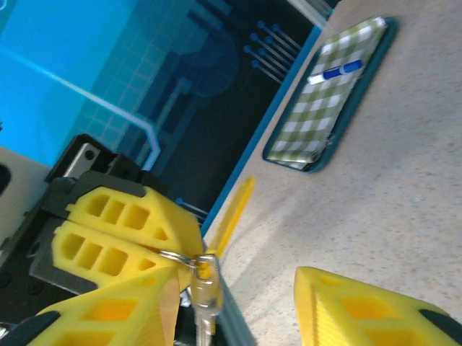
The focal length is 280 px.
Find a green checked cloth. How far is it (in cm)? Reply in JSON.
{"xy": [299, 145], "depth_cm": 54.1}
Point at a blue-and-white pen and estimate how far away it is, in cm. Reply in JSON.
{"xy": [355, 65], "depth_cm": 49.4}
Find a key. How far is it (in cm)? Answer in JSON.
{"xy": [206, 287], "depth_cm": 10.7}
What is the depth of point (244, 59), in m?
0.75
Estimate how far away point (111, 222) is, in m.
0.12
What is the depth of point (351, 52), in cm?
54.2
